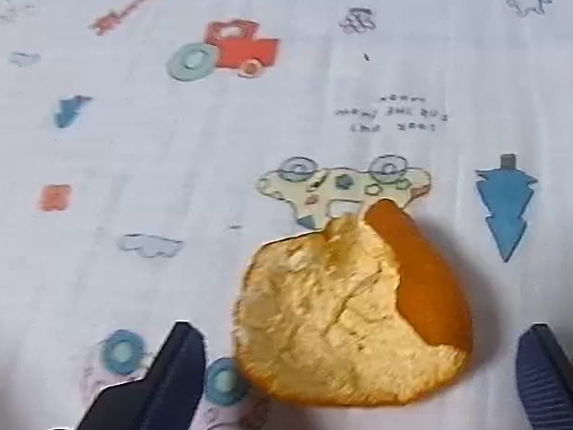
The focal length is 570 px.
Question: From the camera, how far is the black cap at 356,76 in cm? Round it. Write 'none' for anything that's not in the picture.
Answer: none

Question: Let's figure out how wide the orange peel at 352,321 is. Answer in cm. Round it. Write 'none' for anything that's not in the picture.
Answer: About 5 cm.

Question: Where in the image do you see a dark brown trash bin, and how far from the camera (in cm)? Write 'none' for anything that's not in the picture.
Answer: none

